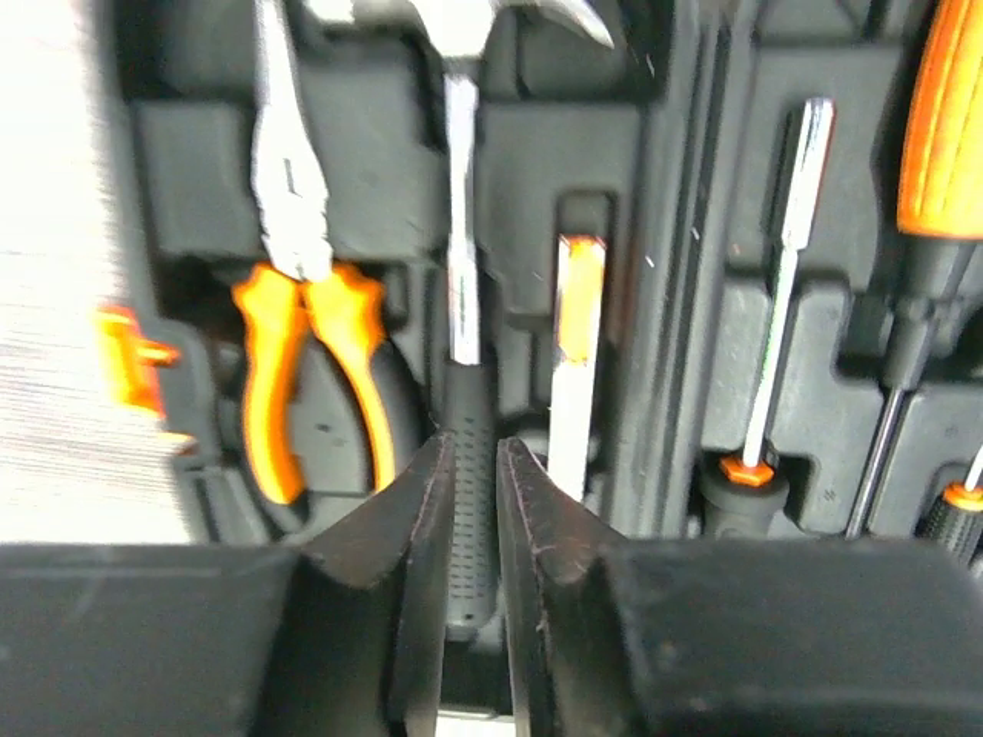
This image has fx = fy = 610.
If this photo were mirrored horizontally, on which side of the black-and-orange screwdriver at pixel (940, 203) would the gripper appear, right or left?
Right
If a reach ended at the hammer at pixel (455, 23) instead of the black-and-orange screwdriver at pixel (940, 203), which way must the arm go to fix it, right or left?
Right
